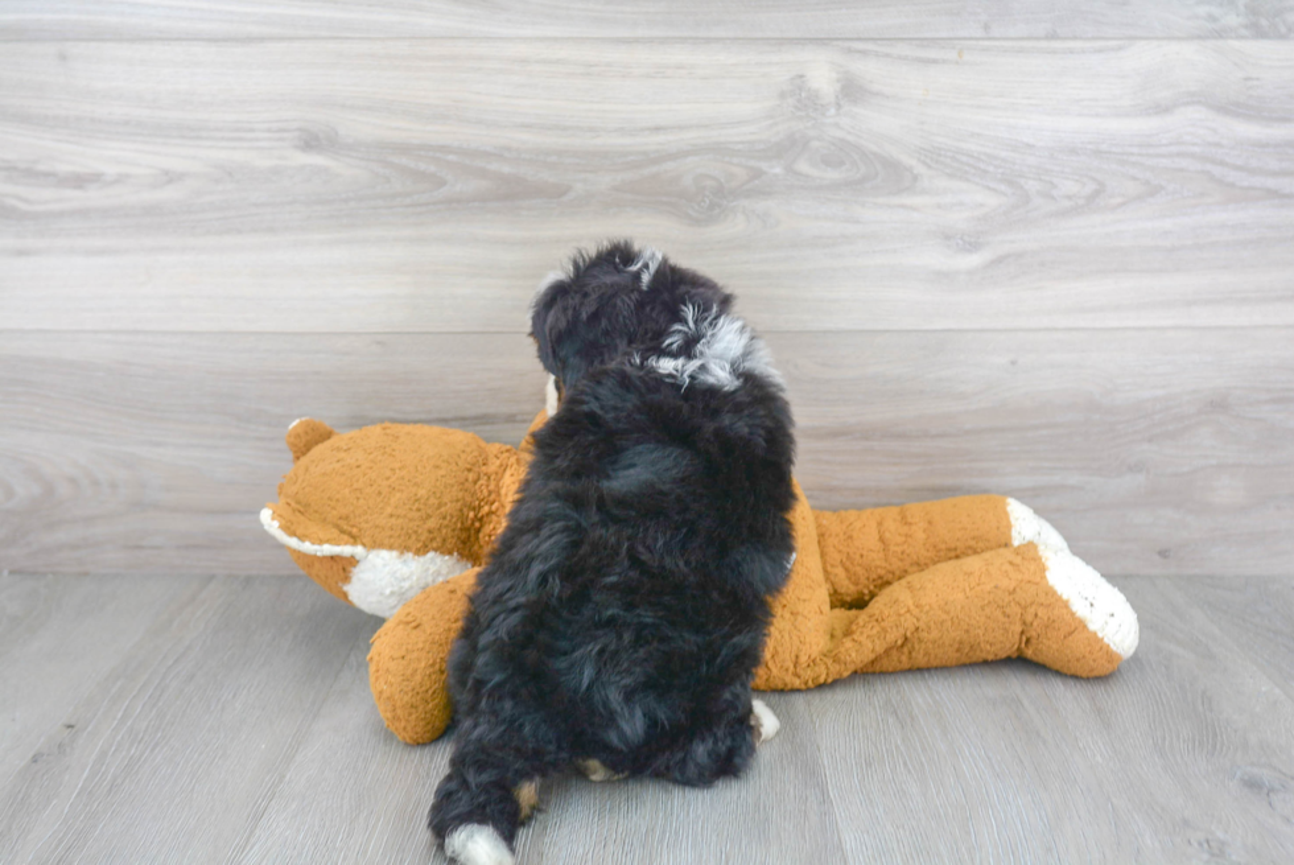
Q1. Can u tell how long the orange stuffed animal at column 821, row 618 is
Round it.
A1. Approximately 62 centimetres

